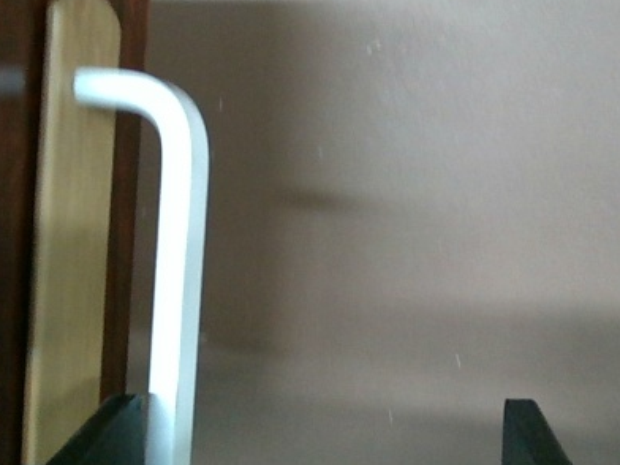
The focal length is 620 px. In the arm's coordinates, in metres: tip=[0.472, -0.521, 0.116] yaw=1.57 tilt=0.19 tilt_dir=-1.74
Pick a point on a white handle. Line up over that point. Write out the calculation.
White handle: pixel (141, 94)
Going straight down, the gripper lands at: (390, 300)
Gap right in the image: about -0.039 m
Gap up in the image: about 0.085 m
Image right, in the arm's axes = (cos(yaw), sin(yaw)) = (cos(1.57), sin(1.57)) = (0.001, 1.000)
Image up, in the arm's axes = (-sin(yaw), cos(yaw)) = (-1.000, 0.001)
Move = gap right * image right + gap up * image up = -0.039 * (0.001, 1.000) + 0.085 * (-1.000, 0.001) = (-0.085, -0.039) m
Goal = tip + move = (0.472, -0.521) + (-0.085, -0.039) = (0.387, -0.560) m
Distance to move = sqrt((-0.085)^2 + (-0.039)^2) = 0.094 m
Lined up to begin with (within 0.02 m)? 0.094 >= 0.02, so no
